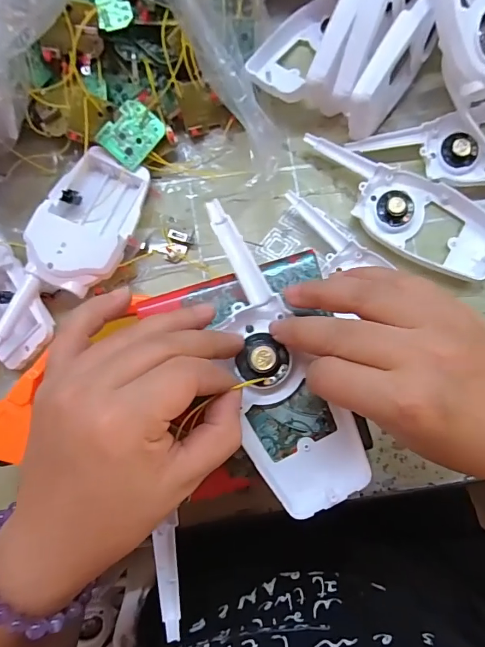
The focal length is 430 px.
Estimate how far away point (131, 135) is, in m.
0.318
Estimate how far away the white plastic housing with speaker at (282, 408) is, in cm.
23.1
